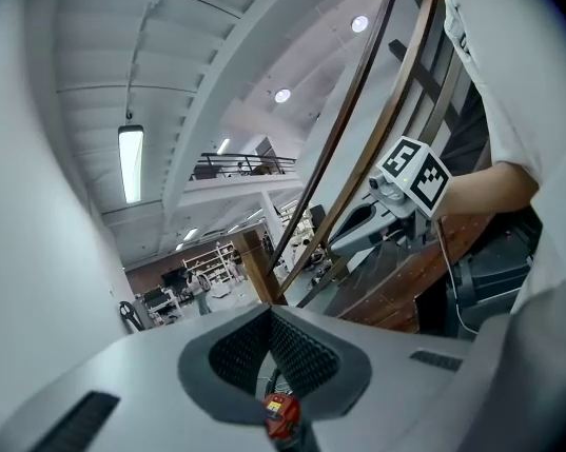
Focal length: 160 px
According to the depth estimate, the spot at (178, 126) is 1.29 m from the camera.
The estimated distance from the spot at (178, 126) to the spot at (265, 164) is 4.03 m.
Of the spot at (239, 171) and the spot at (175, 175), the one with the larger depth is the spot at (239, 171).
